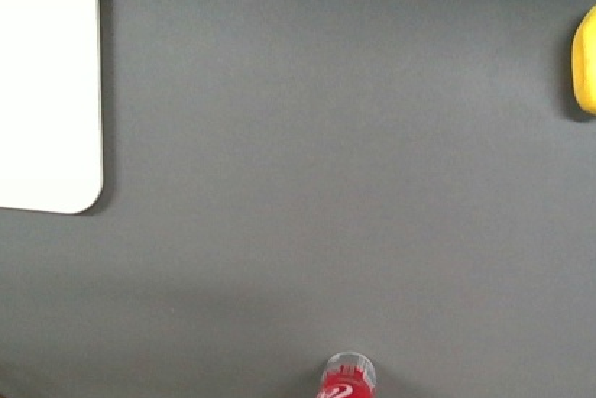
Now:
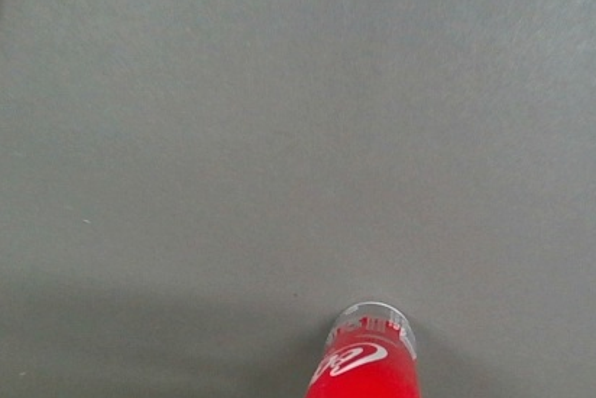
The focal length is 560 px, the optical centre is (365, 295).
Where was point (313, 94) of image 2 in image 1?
[307, 233]
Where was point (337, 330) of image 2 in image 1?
[327, 372]
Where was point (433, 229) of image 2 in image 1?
[383, 308]
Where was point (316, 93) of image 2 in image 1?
[308, 232]
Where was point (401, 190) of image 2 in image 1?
[362, 286]
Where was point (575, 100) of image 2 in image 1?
[462, 231]
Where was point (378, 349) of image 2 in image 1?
[347, 388]
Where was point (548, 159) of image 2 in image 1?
[449, 265]
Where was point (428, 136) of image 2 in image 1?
[377, 254]
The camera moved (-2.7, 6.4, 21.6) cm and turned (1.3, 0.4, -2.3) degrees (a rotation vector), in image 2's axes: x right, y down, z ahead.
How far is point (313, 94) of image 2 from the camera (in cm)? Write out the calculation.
Match in image 1: (307, 233)
Lens distortion: small
Corrected for the turn = (307, 233) rotated by (-1.3, -0.4, 2.3) degrees = (305, 243)
Disparity in y = 243 - 94 = 149 px
Pixels from centre = 243 - 295 = -52 px
Depth = (focal length * move down - pixels from centre * move ahead) / disparity = (560 * 6.4 - (-52) * 21.6) / 149 = (3584 - (-1123.2)) / 149 = 4707.2 / 149 = 31.6 cm
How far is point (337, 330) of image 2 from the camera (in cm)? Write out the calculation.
Match in image 1: (327, 372)
Lens distortion: small
Corrected for the turn = (327, 372) rotated by (-1.3, -0.4, 2.3) degrees = (320, 383)
Disparity in y = 383 - 330 = 53 px
Pixels from centre = 383 - 295 = 88 px
Depth = (focal length * move down - pixels from centre * move ahead) / disparity = (560 * 6.4 - 88 * 21.6) / 53 = (3584 - 1900.8) / 53 = 1683.2 / 53 = 31.8 cm
